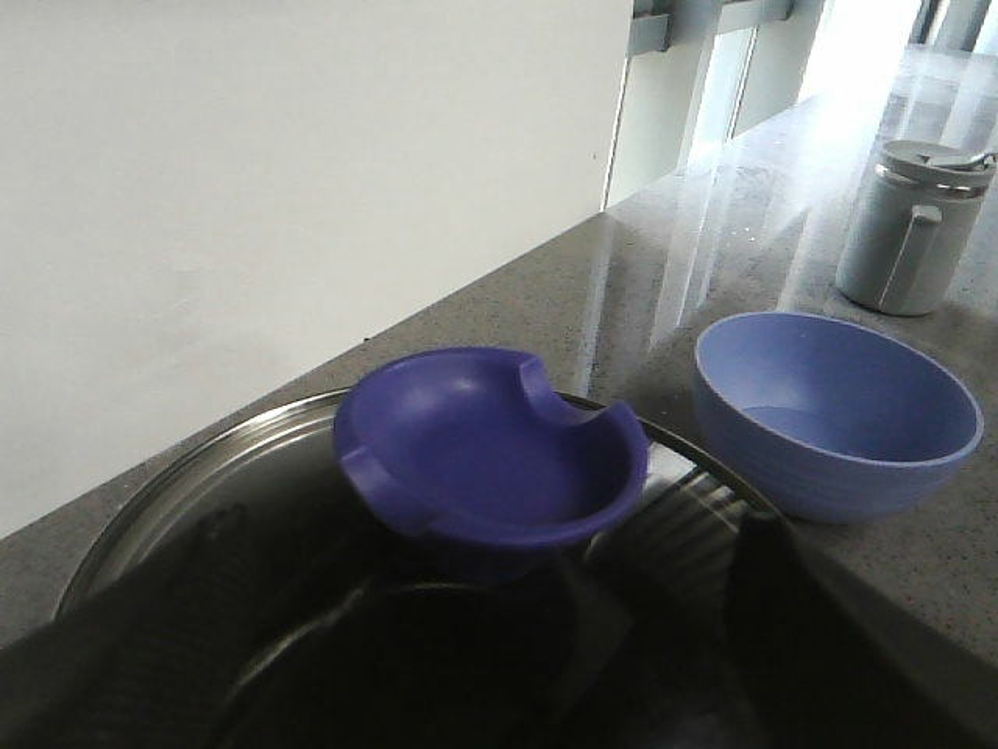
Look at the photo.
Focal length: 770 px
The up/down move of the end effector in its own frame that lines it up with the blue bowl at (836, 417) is 14.1 cm down.
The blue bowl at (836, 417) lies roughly 42.3 cm from the fingertips.
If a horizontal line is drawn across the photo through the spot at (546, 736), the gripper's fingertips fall above it.
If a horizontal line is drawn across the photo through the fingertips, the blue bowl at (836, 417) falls above it.
